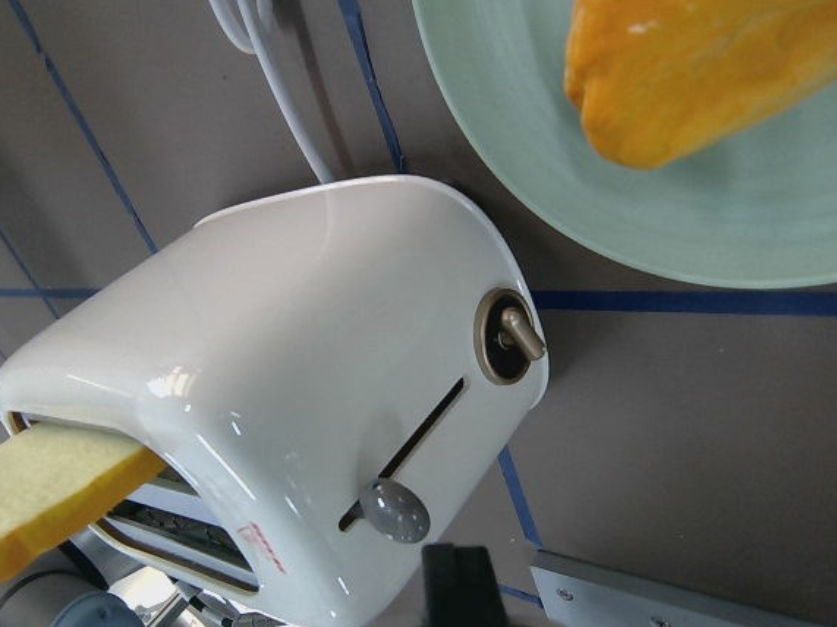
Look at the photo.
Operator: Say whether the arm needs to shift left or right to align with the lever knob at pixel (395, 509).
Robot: left
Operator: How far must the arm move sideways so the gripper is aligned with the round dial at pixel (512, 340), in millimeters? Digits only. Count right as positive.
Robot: +34
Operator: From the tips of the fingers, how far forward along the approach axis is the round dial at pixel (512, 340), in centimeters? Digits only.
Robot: 13.9
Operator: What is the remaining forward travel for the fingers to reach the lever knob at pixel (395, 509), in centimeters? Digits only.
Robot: 6.2
